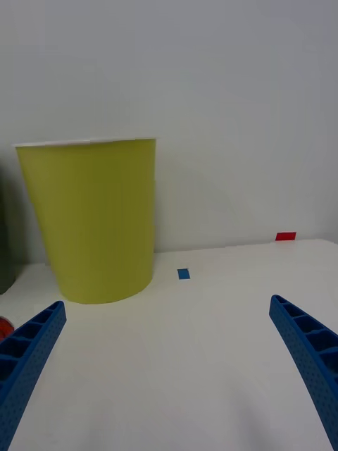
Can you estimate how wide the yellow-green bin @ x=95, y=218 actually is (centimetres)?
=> 16.3
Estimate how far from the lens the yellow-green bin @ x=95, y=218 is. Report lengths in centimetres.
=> 36.2
